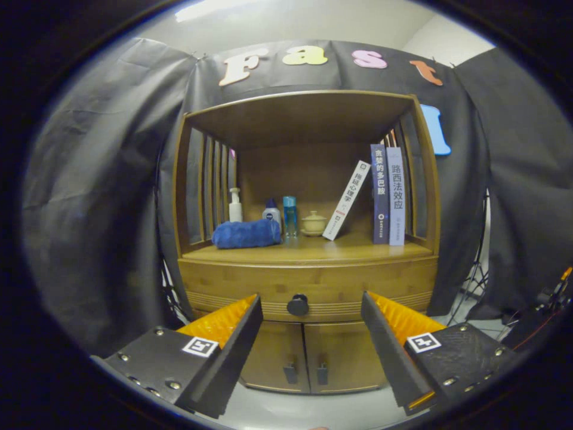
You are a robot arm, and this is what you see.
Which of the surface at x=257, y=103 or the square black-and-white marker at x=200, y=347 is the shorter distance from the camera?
The square black-and-white marker at x=200, y=347.

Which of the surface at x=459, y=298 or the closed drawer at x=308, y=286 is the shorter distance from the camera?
The closed drawer at x=308, y=286.

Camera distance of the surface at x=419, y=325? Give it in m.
0.072 meters.

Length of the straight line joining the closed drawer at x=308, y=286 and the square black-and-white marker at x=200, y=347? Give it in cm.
27.5 centimeters.

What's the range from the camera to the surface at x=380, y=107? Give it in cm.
36.9 centimeters.

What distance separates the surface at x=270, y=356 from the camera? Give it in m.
0.332 meters.

